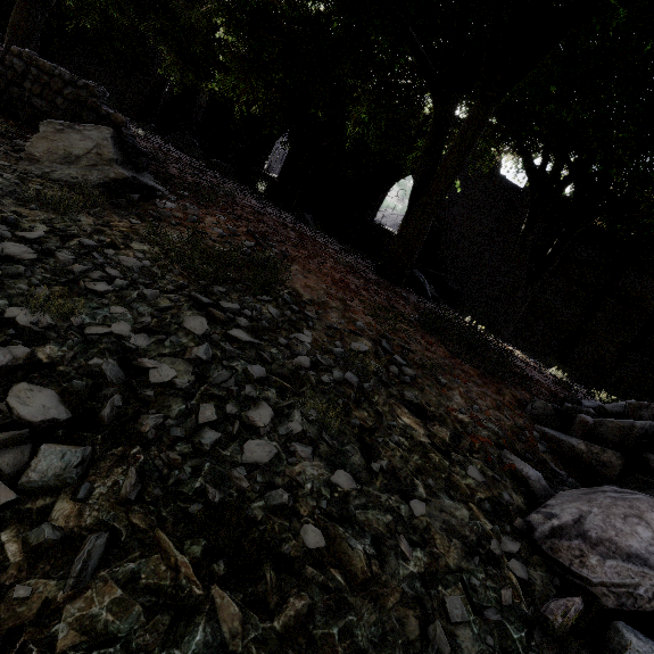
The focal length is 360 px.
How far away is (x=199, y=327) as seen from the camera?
9.05ft

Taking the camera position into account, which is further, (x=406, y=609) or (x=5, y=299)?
(x=5, y=299)

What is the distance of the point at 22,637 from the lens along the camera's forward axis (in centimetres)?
108

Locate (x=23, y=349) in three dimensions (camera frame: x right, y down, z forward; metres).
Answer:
(-1.64, 0.13, 1.95)

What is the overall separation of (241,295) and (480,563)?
9.11 ft

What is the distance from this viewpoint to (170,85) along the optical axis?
35.0 metres

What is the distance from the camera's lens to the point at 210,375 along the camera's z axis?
7.88ft

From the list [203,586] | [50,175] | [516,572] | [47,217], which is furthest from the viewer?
[50,175]

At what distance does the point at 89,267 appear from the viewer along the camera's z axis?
2.80 meters

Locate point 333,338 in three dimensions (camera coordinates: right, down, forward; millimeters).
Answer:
(65, 117, 3538)

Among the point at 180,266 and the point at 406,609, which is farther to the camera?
the point at 180,266

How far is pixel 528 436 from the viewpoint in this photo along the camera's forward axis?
347cm

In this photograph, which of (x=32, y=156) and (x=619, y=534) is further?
(x=32, y=156)

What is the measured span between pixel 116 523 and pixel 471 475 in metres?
2.24

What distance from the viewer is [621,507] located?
93.5 inches

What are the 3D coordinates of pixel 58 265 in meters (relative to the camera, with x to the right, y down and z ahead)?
(-2.03, -0.46, 2.75)

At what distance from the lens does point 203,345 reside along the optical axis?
2.57 metres

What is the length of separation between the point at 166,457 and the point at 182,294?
169cm

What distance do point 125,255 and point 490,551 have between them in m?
3.59

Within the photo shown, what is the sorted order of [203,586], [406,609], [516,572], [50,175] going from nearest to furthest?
[203,586] → [406,609] → [516,572] → [50,175]

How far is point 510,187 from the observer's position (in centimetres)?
1583

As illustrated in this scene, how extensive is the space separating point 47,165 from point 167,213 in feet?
4.39

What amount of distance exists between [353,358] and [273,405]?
1.15 m
